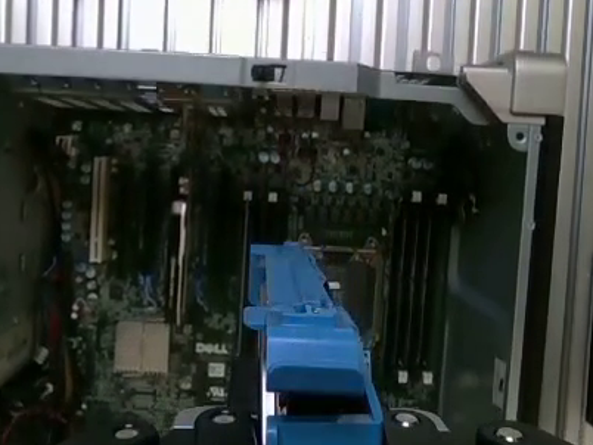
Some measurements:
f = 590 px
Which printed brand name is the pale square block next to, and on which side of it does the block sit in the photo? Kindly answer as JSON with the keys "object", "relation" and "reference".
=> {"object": "pale square block", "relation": "left of", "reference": "DELL lettering"}
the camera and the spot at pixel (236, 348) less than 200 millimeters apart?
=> no
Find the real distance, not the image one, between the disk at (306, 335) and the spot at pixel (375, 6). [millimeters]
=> A straight line from the disk at (306, 335) to the spot at pixel (375, 6) would be 425 millimeters long.
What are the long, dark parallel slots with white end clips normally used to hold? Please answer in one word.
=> Memory
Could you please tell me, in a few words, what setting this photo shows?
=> Inside an open computer case
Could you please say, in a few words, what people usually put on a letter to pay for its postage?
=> A postage stamp
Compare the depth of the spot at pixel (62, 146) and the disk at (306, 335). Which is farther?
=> Comparing the spot at pixel (62, 146) with the disk at (306, 335), the object at greater depth is the spot at pixel (62, 146).
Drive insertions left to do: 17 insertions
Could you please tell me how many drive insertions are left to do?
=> There are 17 insertions left to do.
